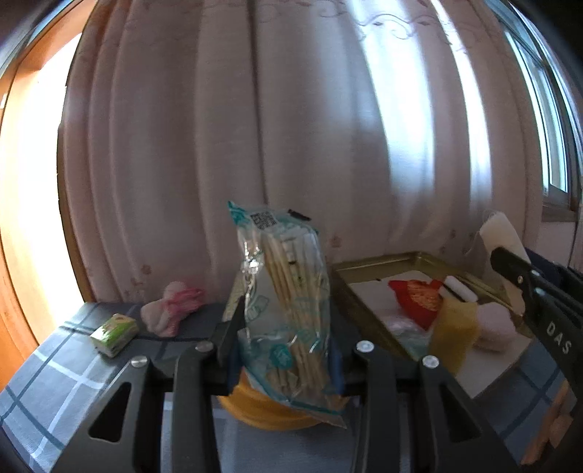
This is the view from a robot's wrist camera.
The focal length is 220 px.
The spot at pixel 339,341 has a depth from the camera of 8.6 cm.
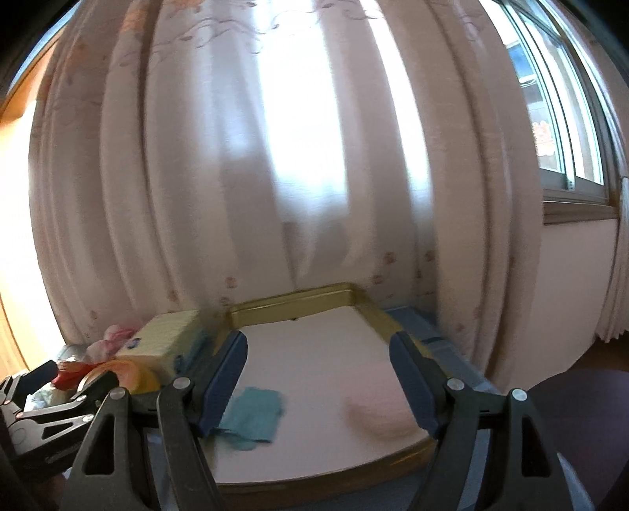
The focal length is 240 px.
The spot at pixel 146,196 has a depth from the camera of 28.2 cm.
